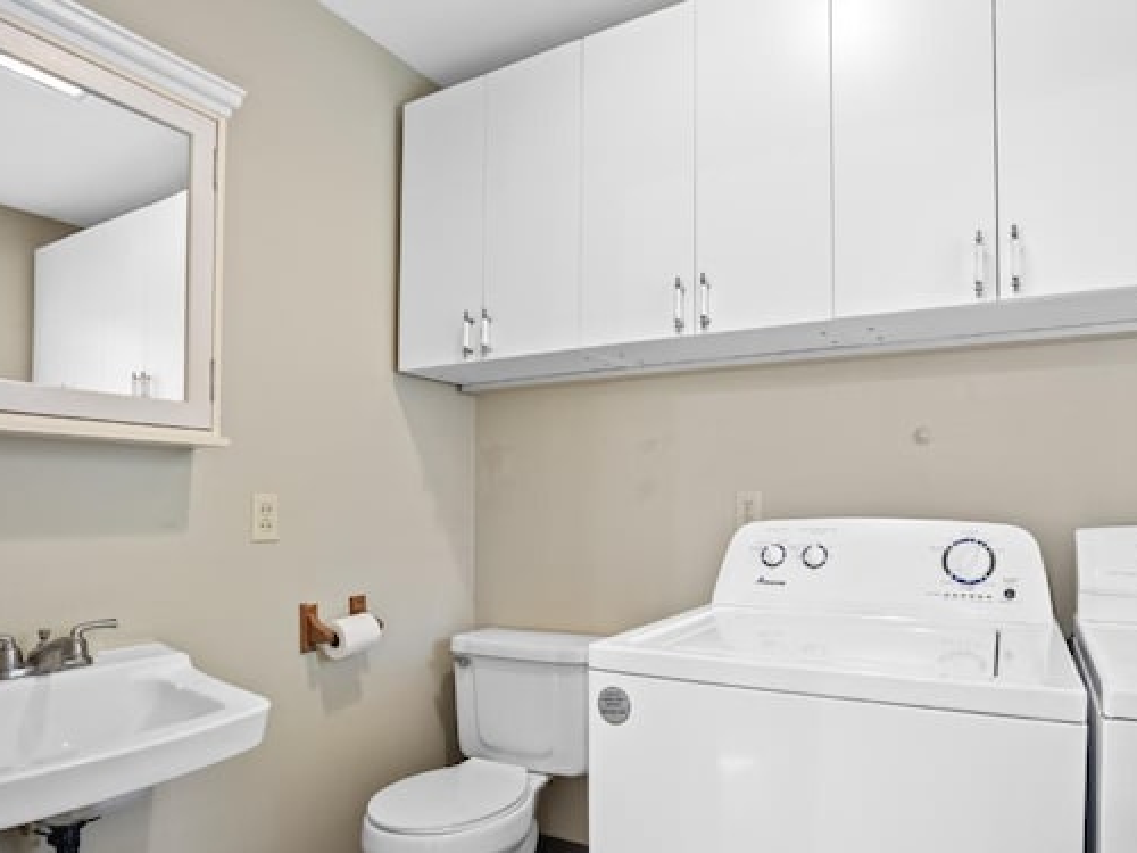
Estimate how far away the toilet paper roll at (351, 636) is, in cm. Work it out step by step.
Opposite edges: (320, 649), (382, 624)
Physical size: about 18.4 cm
Size in the image = sqrt((382 - 320)^2 + (649 - 624)^2) = 67 px
Focal length: about 720 px
Distance = focal length * physical size / size in the image = 720 * 18.4 / 67 = 197.7 cm
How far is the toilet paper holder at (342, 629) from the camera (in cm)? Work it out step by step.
Opposite edges: (299, 626), (384, 626)
Physical size: about 23.1 cm
Size in the image = 384 - 299 = 85 px
Distance = focal length * physical size / size in the image = 720 * 23.1 / 85 = 195.7 cm
